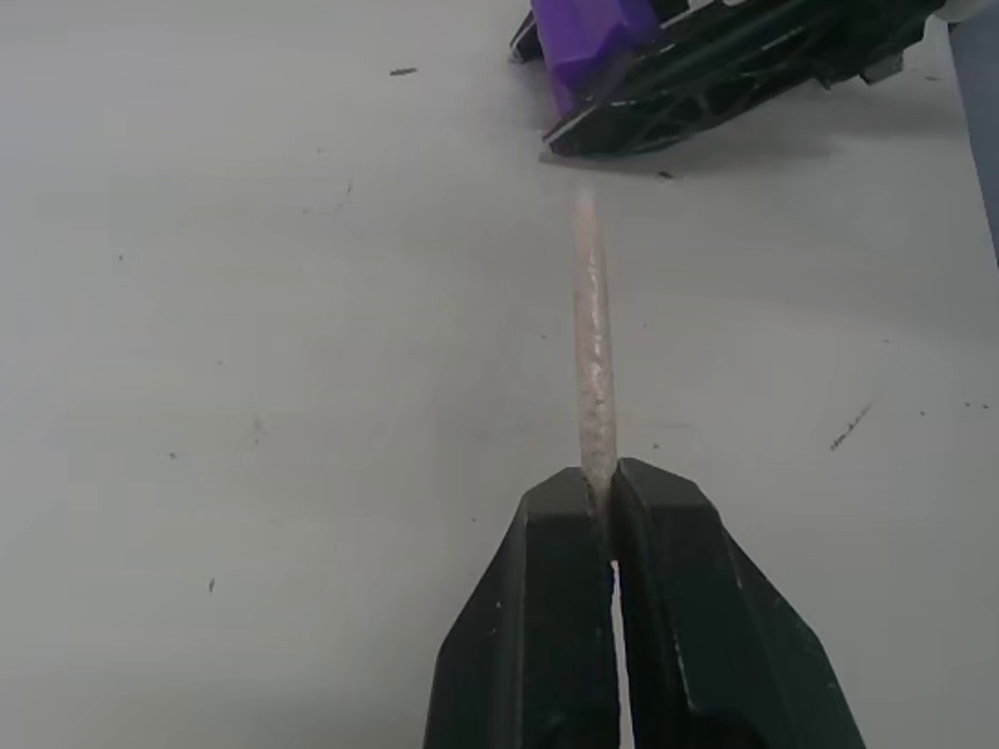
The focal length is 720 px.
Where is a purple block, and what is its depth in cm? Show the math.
Pixel: (587, 21)
Opposite edges: (545, 55), (656, 24)
Apparent span = √((656 - 545)² + (55 - 24)²) = 115 px
True span ≈ 2.8 cm
Depth = focal length · true span / apparent span = 720 · 2.8 / 115 = 17.5 cm
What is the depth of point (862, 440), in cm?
15.7
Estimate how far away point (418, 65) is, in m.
0.207
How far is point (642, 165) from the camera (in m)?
0.192
